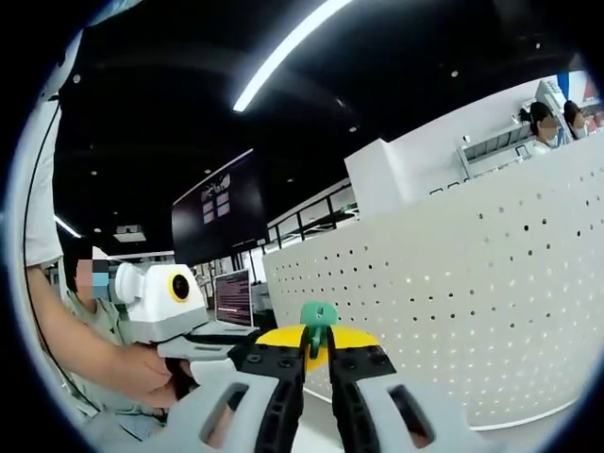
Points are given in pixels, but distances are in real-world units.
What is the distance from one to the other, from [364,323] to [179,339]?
0.242 m

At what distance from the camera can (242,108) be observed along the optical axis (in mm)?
1506

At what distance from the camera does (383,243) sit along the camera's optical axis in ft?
0.795

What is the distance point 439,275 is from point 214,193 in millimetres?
772

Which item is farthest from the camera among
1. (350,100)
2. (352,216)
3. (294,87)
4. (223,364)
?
(352,216)

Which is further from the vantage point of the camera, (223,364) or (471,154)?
(471,154)

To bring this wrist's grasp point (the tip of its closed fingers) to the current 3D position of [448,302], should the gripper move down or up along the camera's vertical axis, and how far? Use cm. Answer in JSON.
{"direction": "down", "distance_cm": 2.5}

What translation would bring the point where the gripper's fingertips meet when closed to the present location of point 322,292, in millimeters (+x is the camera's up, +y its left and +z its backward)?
(-47, -4, -201)

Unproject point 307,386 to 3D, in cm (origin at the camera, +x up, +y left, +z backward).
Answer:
(-38.4, 1.6, -38.9)

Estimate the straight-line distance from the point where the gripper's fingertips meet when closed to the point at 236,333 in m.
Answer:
0.085

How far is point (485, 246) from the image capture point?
0.490ft

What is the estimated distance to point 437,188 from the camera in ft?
7.299

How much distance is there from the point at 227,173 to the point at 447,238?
730mm

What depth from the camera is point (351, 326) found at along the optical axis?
28.5cm

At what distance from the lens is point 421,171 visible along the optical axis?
2373mm

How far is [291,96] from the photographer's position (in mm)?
1876

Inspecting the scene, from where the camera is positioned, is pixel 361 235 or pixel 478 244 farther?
pixel 361 235

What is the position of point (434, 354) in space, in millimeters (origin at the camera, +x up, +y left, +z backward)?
(-157, -155, -186)

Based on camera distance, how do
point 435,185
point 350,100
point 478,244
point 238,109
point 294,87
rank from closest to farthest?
point 478,244 → point 238,109 → point 294,87 → point 350,100 → point 435,185

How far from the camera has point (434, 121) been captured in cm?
208.7

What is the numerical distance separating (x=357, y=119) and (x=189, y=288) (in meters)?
2.828

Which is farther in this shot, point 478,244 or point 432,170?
point 432,170

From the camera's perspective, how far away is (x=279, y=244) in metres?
5.424

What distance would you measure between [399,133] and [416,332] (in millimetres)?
3068

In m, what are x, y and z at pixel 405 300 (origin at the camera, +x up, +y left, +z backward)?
(-0.086, -0.115, -0.222)

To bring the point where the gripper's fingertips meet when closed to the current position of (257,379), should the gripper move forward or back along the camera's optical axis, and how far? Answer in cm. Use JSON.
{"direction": "back", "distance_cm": 7.6}

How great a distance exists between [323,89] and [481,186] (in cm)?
230.8
